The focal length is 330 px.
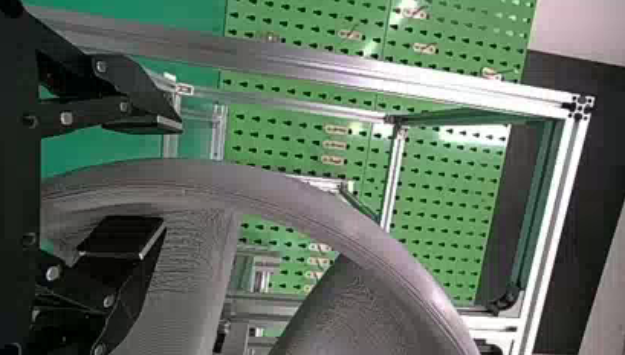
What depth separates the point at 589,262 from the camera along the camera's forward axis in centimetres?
133.0

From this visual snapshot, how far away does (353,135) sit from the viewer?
1.08 m

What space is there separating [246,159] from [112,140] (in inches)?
25.28

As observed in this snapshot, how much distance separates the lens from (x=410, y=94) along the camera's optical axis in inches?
9.49

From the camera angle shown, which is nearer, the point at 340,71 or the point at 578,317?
the point at 340,71

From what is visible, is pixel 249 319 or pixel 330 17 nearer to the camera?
pixel 249 319

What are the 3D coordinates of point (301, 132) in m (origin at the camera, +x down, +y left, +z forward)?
(-0.145, 0.034, 1.065)

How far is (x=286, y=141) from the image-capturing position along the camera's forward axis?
106.4cm

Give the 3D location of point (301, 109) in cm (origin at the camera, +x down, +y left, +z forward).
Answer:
(-12.5, 2.0, 61.1)

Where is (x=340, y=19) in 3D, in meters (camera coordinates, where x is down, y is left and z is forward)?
(-0.493, -0.086, 1.028)

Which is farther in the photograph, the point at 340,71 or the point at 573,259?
the point at 573,259

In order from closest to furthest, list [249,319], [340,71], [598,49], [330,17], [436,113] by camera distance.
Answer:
[340,71] → [249,319] → [436,113] → [330,17] → [598,49]

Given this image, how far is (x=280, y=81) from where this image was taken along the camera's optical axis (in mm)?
1036

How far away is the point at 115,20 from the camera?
0.698 feet

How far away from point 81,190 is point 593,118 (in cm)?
161.0

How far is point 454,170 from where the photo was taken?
1.14 metres

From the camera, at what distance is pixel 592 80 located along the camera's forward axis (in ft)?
3.94

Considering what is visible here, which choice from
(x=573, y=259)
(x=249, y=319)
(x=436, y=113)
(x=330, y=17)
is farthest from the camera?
(x=573, y=259)

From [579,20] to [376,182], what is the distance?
38.41 inches

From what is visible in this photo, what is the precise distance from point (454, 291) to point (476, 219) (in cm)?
27.8

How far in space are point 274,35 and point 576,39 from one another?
111.5 cm

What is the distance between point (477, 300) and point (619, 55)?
1.07 metres

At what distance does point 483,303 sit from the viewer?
127.4 cm
